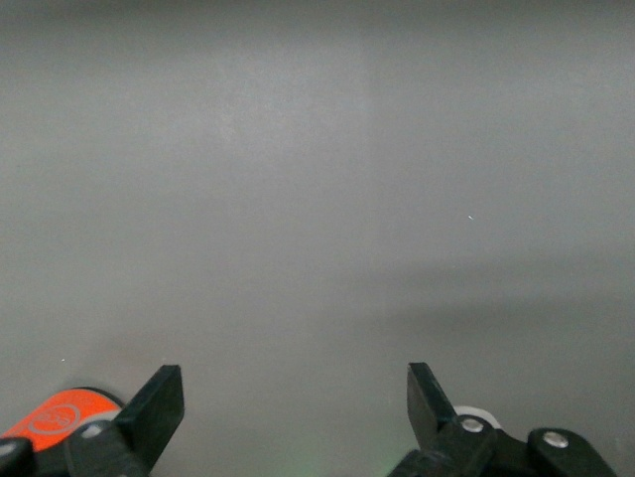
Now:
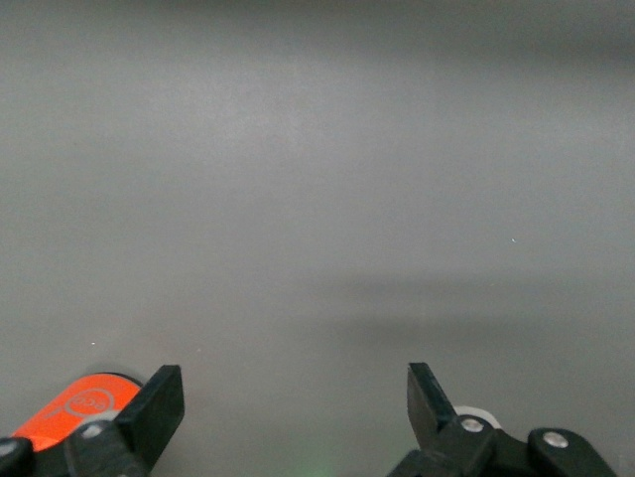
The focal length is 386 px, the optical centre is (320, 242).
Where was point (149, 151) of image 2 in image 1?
[89, 165]
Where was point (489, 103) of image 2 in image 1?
[425, 74]
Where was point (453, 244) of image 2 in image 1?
[406, 228]
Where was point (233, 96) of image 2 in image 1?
[162, 101]
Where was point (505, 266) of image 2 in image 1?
[464, 246]
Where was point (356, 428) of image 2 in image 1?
[329, 427]
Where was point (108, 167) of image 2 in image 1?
[53, 185]
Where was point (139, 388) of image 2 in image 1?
[110, 400]
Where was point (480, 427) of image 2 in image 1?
on the gripper
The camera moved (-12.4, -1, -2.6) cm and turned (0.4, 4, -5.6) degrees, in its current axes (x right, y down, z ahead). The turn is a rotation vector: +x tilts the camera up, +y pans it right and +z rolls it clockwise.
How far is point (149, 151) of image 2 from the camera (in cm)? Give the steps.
Same point in image 1: (89, 165)
Lens distortion: small
Without the rotation = (89, 165) rotated by (-0.4, -4, 5.6) degrees = (60, 140)
Shift in x = 60 − 149 = -89 px
Pixels from centre = 60 − 320 = -260 px
Depth = (focal length × move right − pixels from centre × move ahead) / shift = (386 × (-12.4) − (-260) × (-2.6)) / (-89) = (-4786.4 − 676) / (-89) = -5462.4 / (-89) = 61.4 cm
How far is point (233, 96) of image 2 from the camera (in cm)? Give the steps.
Same point in image 1: (162, 101)
Lens distortion: small
Without the rotation = (162, 101) rotated by (-0.4, -4, 5.6) degrees = (145, 83)
Shift in x = 145 − 233 = -88 px
Pixels from centre = 145 − 320 = -175 px
Depth = (focal length × move right − pixels from centre × move ahead) / shift = (386 × (-12.4) − (-175) × (-2.6)) / (-88) = (-4786.4 − 455) / (-88) = -5241.4 / (-88) = 59.6 cm
